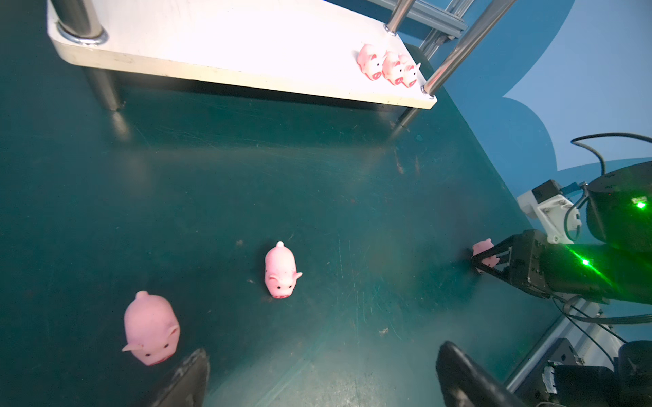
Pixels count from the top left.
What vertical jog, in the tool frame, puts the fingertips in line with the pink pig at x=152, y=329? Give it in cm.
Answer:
down 4.8 centimeters
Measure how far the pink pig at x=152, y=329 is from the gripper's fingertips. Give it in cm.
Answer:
13.8 centimeters
